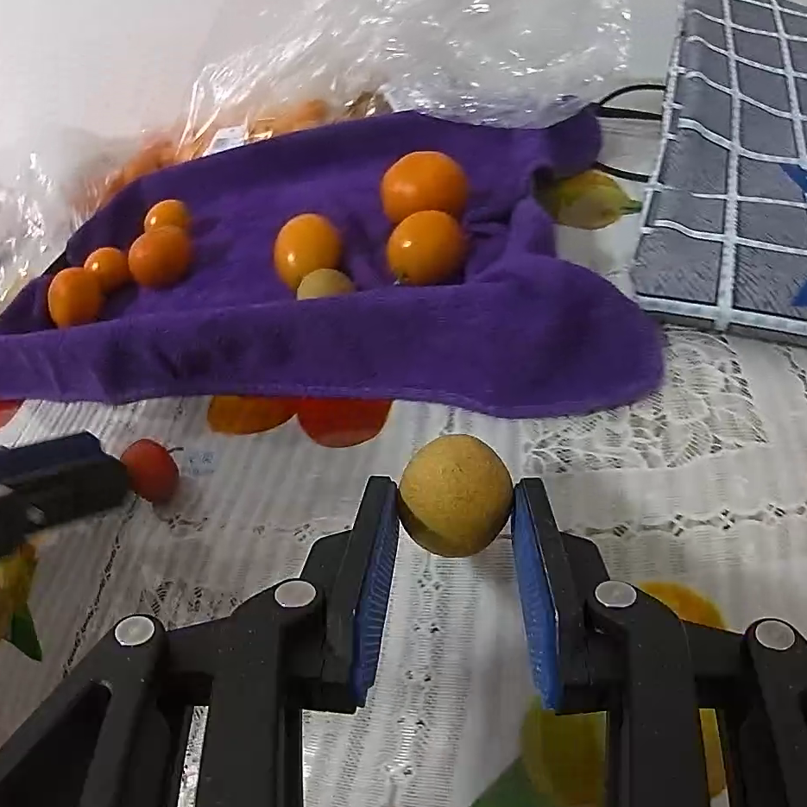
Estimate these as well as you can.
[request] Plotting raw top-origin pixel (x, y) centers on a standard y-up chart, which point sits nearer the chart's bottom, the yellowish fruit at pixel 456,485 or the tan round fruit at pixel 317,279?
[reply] The tan round fruit
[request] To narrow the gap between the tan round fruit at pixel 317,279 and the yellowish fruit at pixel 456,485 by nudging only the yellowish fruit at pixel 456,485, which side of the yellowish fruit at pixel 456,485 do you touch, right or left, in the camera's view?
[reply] Right
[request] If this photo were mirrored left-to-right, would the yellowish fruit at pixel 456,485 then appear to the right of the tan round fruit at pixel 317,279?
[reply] No
